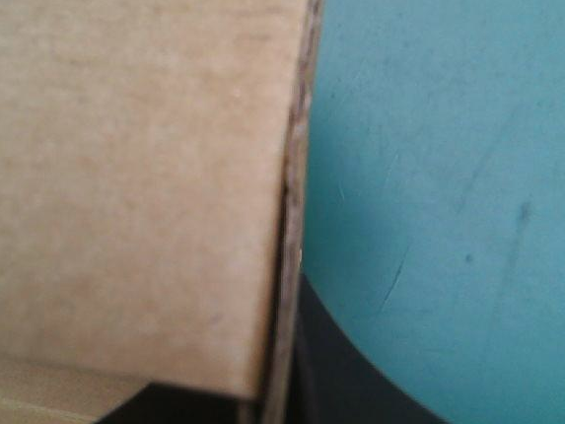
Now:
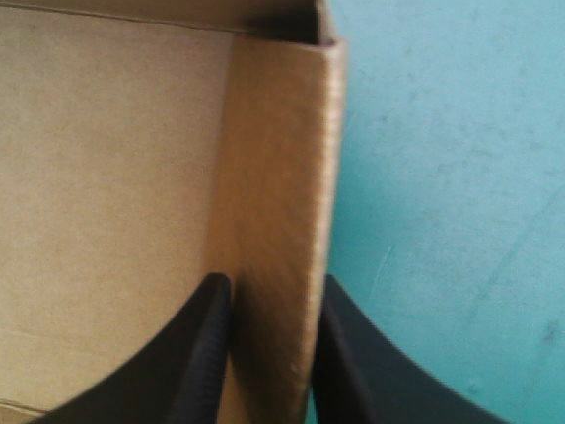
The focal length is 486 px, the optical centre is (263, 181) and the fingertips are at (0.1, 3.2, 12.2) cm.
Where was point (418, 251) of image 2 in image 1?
[418, 157]
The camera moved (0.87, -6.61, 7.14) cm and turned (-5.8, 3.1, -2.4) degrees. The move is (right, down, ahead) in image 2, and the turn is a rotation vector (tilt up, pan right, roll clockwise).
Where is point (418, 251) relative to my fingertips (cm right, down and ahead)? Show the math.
Same point in image 1: (418, 157)
Lens distortion: small
Without the rotation = (418, 157) rotated by (5.8, -3.1, 2.4) degrees = (393, 114)
Disparity in y = 114 - 251 = -137 px
Pixels from centre = 114 - 181 = -67 px
Depth = (focal length · move down - pixels from centre · move ahead) / disparity = (486 · (-6.61) - (-67) · 7.14) / (-137) = (-3212.46 - (-478.38)) / (-137) = -2734.08 / (-137) = 20.0 cm
Right of the camera = (x - centre x) · depth / focal length = (418 - 263) · 20.0 / 486 = 6.4 cm
Down from the camera = (y - centre y) · depth / focal length = (251 - 181) · 20.0 / 486 = 2.9 cm
From the fingertips = (right, down, depth) - fingertips = (6.4, 2.9, 20.0) - (0.1, 3.2, 12.2) = (6.3, -0.3, 7.8) cm
Between the fingers? no
